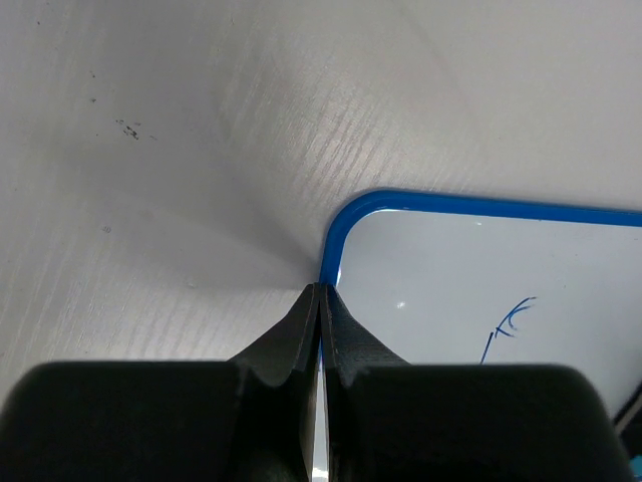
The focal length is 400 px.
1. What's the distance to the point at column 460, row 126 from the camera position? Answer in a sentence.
I'd estimate 138 mm.
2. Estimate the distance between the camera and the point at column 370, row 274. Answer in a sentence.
I'd estimate 157 mm.
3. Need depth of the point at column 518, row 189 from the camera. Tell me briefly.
Estimated at 155 mm.
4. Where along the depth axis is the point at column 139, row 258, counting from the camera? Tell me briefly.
Maybe 133 mm.
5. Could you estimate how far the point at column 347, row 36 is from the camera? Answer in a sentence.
That's 118 mm.
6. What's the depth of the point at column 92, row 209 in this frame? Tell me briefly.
Estimated at 123 mm.
